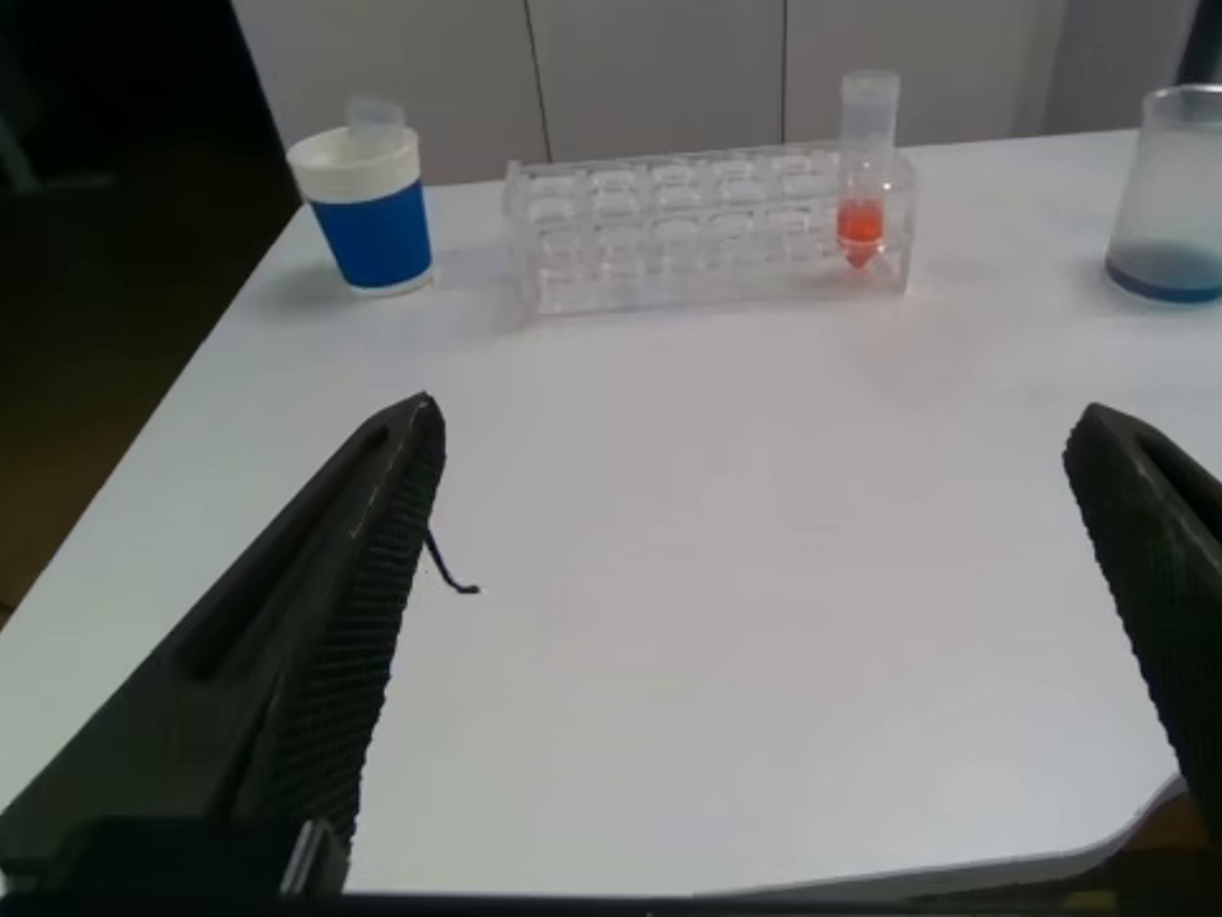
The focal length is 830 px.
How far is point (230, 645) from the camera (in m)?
0.078
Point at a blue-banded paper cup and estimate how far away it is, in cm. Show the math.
Position in the image: (355, 182)
Endpoints: (350, 134), (371, 293)
Size in the image = sqrt((371 - 350)^2 + (293 - 134)^2) = 160 px
Real size: about 10.2 cm
Depth = focal length * real size / size in the image = 830 * 10.2 / 160 = 52.9 cm
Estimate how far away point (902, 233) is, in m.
0.487
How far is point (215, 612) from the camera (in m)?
0.080
